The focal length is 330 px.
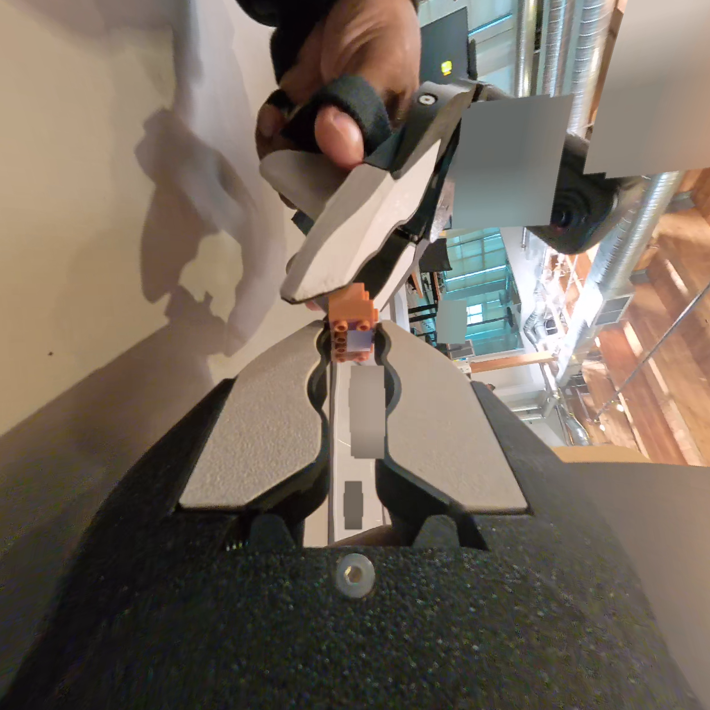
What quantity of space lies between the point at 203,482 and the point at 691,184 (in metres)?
5.098

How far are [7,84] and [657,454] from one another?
6.035 metres

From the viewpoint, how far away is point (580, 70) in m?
3.659

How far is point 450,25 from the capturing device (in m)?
3.913

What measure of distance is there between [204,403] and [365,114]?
11.9 cm

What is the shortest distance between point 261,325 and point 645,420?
19.577ft

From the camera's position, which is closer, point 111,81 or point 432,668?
point 432,668

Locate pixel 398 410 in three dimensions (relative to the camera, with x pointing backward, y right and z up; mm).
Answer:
(-85, 11, -14)

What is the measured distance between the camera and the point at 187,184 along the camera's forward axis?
0.165m

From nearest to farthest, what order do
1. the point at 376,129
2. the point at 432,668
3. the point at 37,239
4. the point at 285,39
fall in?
the point at 432,668
the point at 37,239
the point at 376,129
the point at 285,39

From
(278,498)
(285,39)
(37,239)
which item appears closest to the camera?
(278,498)

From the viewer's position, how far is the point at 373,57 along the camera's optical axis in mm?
146

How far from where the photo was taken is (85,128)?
11.9 cm

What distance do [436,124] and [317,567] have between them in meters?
0.144

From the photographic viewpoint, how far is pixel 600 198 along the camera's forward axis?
0.494ft

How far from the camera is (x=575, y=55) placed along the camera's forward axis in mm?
3604

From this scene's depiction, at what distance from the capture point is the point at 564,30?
367.9cm

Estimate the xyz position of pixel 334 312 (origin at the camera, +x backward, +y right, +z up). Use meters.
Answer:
(-0.116, -0.007, 0.015)

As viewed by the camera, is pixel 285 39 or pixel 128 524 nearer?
pixel 128 524

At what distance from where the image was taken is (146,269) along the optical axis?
5.25 inches

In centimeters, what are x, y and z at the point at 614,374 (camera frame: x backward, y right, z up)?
(-479.2, 374.3, -27.4)

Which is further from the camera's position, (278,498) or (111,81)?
(111,81)

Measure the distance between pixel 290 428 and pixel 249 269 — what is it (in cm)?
15.2
